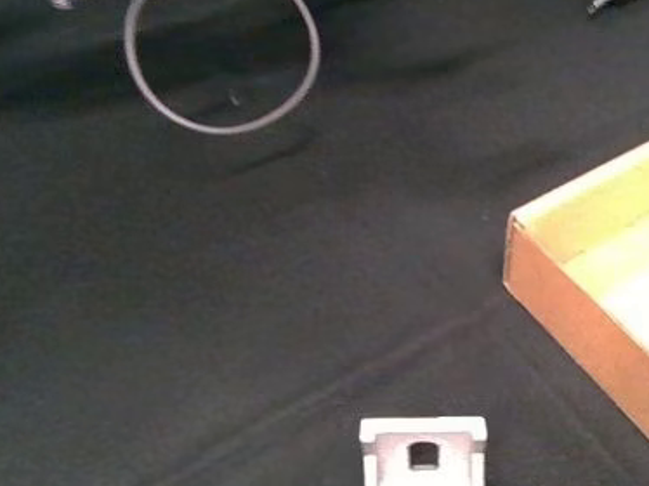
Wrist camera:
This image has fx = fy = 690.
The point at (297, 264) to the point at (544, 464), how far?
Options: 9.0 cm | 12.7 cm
12.7 cm
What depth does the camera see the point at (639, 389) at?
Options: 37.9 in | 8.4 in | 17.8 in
8.4 in
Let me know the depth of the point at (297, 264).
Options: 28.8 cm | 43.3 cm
28.8 cm
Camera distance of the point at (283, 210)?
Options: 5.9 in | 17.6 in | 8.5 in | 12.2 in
12.2 in
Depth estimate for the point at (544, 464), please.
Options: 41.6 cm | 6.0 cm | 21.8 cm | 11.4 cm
21.8 cm
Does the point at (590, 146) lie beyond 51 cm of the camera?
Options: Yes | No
No
